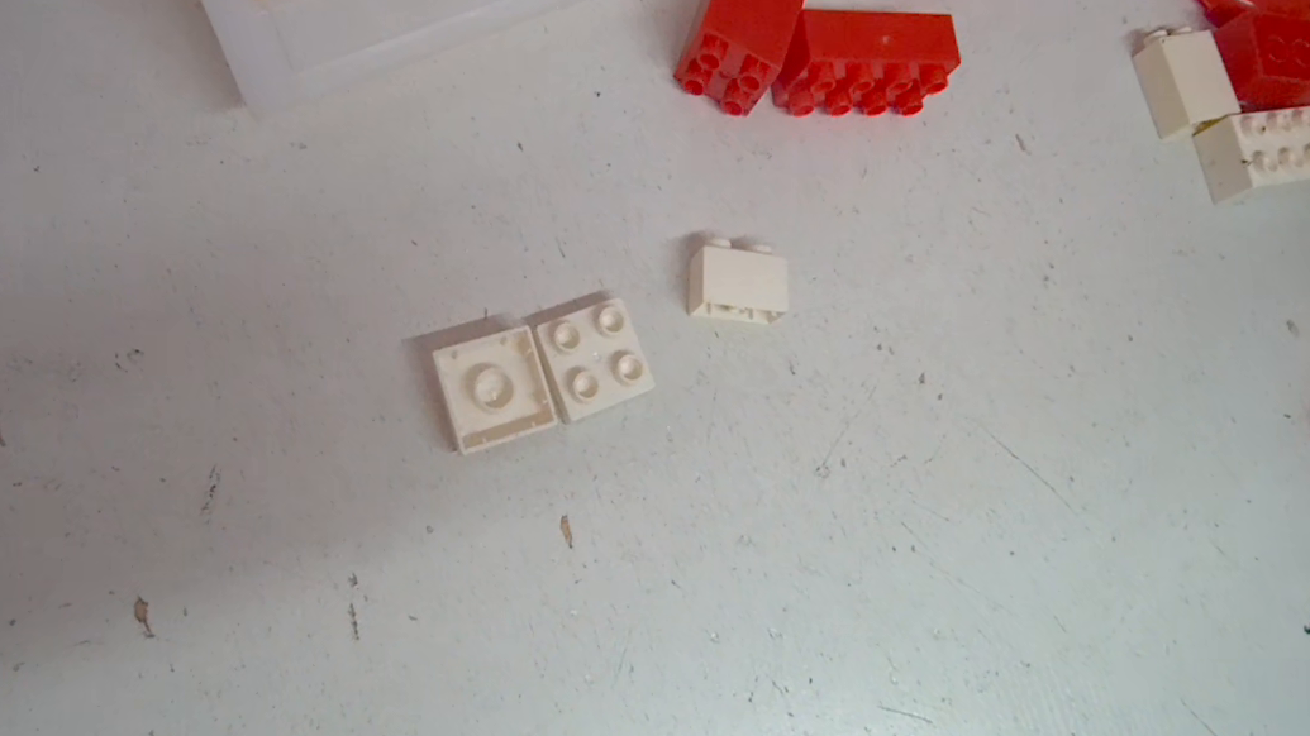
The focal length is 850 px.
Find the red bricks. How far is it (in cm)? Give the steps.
Position in the image: (809, 41)
Edges: (783, 61), (957, 67)
Apparent size = √((957 - 783)² + (67 - 61)²) = 174 px
Physical size ≈ 6.8 cm
Depth = focal length · physical size / apparent size = 850 · 6.8 / 174 = 33.2 cm
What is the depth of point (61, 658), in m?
0.233
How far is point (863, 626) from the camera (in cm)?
29.9
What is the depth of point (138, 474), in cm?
24.7
